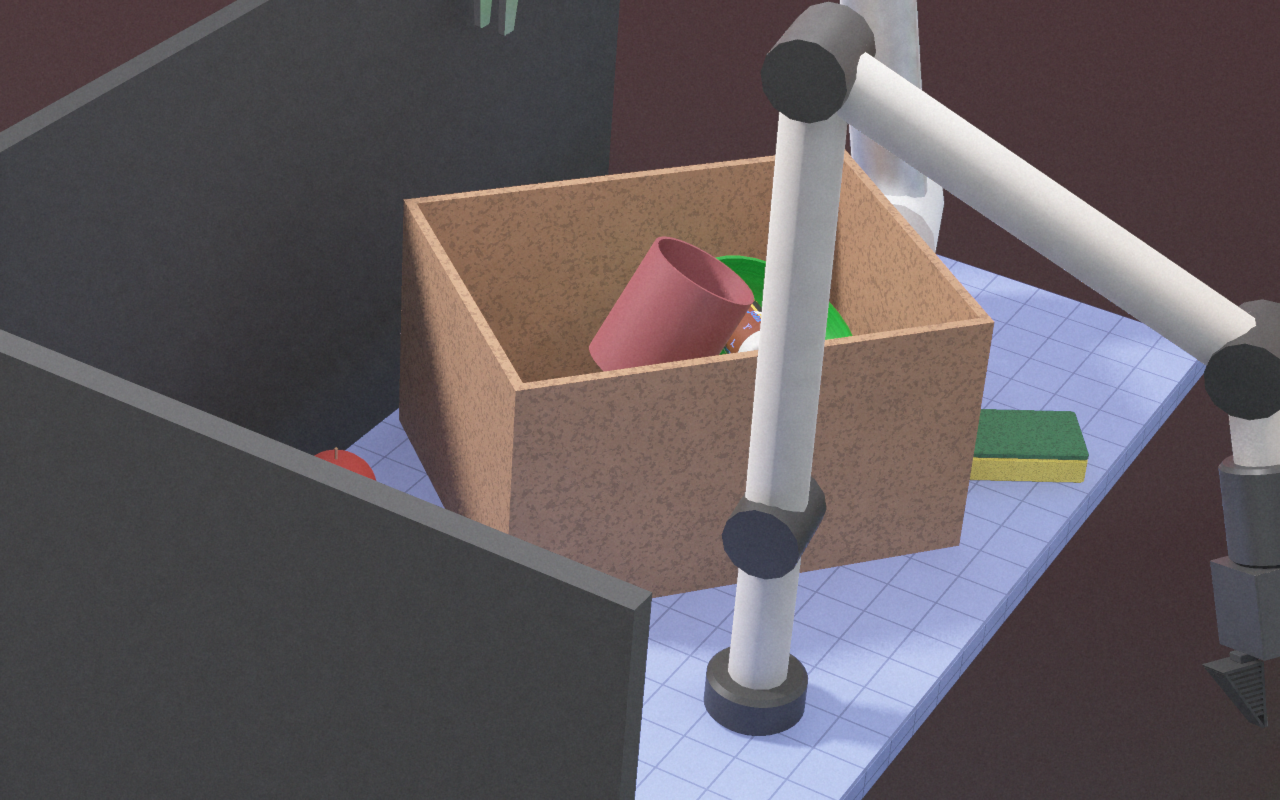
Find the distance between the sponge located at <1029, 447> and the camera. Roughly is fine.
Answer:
Approx. 2.4 m.
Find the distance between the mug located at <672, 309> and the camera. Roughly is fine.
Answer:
Approx. 2.2 m.
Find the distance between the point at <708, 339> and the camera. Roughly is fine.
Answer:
Approx. 2.2 m.
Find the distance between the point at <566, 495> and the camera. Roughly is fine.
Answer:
Approx. 2.2 m.
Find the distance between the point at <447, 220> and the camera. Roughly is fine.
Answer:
Approx. 2.3 m.
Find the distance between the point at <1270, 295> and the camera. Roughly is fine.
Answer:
Approx. 4.0 m.
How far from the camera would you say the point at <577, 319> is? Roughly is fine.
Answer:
Approx. 2.4 m.
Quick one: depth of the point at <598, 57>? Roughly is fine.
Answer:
Approx. 2.8 m.
